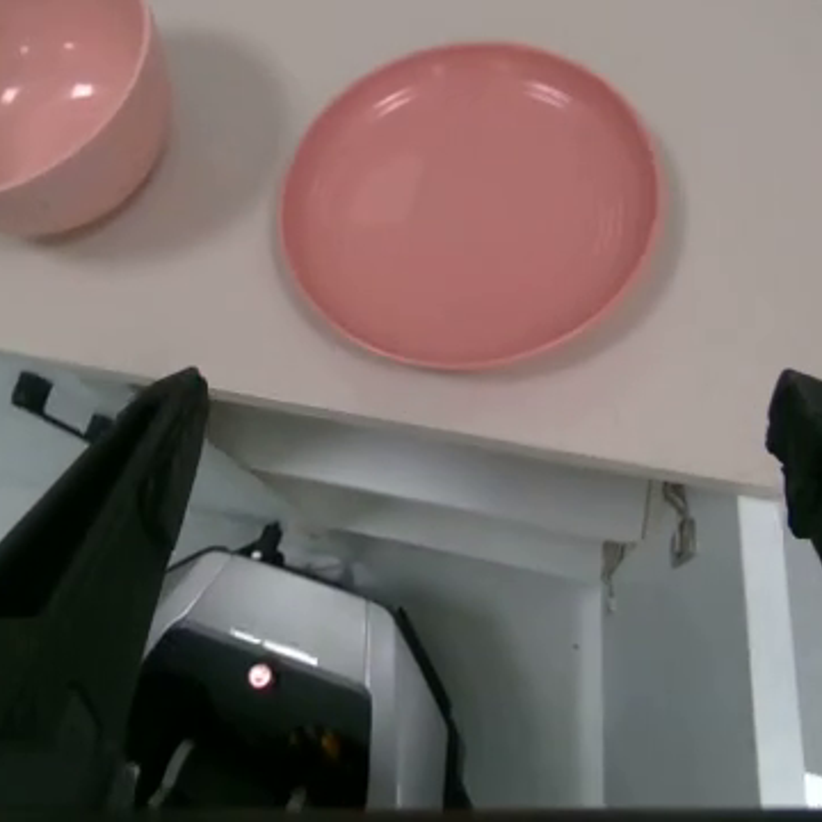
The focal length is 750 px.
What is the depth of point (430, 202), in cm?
36.4
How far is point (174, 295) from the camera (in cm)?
36.6
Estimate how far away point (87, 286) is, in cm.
37.5
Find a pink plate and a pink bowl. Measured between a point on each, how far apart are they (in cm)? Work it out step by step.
Pink plate: at (473, 183), depth ~ 36.2 cm
Pink bowl: at (5, 92), depth ~ 38.7 cm
Difference in the image plane ~ 24.9 cm
Depth difference = 38.7 - 36.2 = 2.5 cm
Total distance = sqrt(difference in the image plane**2 + depth difference**2) = sqrt(24.9**2 + 2.5**2) = 25.0 cm
